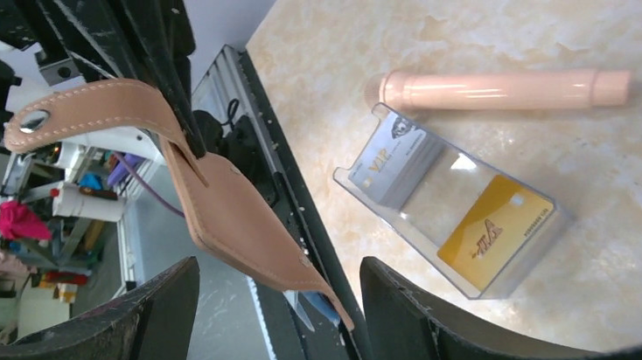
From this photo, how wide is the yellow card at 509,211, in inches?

Probably around 2 in.

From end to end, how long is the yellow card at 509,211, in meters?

around 0.09 m

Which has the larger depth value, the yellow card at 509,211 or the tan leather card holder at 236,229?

The yellow card is further.

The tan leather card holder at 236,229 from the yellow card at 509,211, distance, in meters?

My estimate is 0.25 m.

